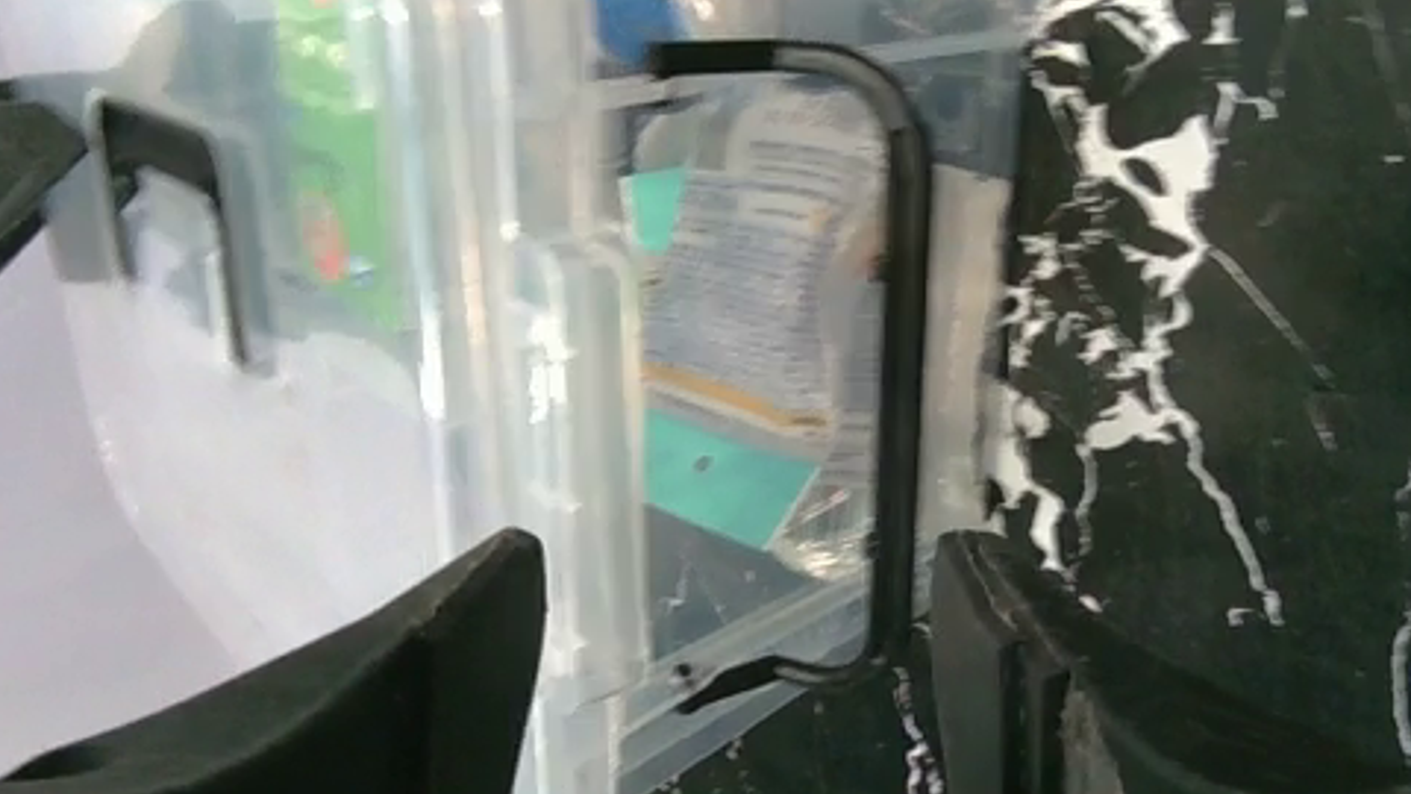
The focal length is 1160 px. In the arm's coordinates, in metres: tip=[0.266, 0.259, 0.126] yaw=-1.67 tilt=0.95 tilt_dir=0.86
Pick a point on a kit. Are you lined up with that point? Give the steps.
Kit: at (415, 145)
Spot straight below the gripper: (1188, 362)
Offset right in the picture ≈ -0.036 m
Offset up in the picture ≈ 0.050 m
Picture right, in the arm's axes = (cos(yaw), sin(yaw)) = (cos(-1.67), sin(-1.67)) = (-0.099, -0.995)
Picture up, in the arm's axes = (-sin(yaw), cos(yaw)) = (0.995, -0.099)
Move = offset right × picture right + offset up × picture up = -0.036 × (-0.099, -0.995) + 0.050 × (0.995, -0.099) = (0.053, 0.031) m
Target = tip + move = (0.266, 0.259) + (0.053, 0.031) = (0.319, 0.290) m
Distance to move = √(0.053² + 0.031²) = 0.061 m
Lined up (within 0.02 m)? 0.061 ≥ 0.02, so no
